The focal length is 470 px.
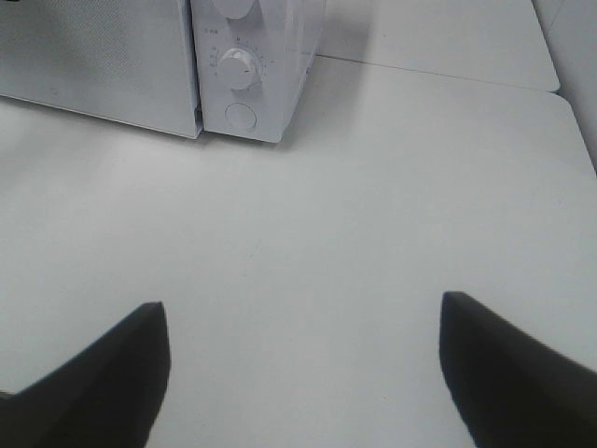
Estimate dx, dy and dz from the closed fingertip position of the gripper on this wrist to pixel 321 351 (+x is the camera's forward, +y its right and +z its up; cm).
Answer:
(25.8, 1.8, -8.6)

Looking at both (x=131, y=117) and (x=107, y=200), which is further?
(x=131, y=117)

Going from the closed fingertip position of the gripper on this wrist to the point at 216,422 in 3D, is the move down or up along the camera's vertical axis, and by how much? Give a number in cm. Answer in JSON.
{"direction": "down", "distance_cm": 12.3}

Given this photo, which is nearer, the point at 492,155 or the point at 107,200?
the point at 107,200

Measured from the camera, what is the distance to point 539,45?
77.6cm

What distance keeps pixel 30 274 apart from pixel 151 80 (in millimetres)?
232

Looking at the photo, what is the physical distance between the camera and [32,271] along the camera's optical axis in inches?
16.38

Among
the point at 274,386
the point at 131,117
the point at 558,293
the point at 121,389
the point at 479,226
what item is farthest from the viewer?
the point at 131,117

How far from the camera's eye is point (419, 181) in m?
0.528

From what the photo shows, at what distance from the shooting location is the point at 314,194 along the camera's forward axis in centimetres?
50.3

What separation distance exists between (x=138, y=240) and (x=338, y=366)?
220 mm

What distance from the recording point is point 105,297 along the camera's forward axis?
0.402m

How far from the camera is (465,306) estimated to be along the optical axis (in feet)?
0.354

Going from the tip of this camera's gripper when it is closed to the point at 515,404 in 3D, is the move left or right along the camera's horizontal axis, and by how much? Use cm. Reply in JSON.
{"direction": "right", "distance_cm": 3.9}

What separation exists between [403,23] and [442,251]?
492 mm

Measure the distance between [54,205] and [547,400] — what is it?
48.7 centimetres

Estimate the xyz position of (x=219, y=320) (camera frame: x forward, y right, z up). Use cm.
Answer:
(39.2, -6.7, -9.6)

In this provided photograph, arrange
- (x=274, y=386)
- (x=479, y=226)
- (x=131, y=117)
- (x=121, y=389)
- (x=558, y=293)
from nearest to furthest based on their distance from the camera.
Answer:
(x=121, y=389) → (x=274, y=386) → (x=558, y=293) → (x=479, y=226) → (x=131, y=117)

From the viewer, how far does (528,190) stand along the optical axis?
52.9cm

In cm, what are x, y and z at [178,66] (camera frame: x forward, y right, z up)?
(48.9, -12.5, 14.6)

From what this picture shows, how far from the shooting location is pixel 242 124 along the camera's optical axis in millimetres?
525

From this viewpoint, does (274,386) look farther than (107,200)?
No

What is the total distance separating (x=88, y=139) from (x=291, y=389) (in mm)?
371

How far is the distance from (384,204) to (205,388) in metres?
0.258

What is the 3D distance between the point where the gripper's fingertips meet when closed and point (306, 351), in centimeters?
27.1

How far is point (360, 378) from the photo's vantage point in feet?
1.196

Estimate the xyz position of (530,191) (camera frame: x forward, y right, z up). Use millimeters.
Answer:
(528, 260, 17)
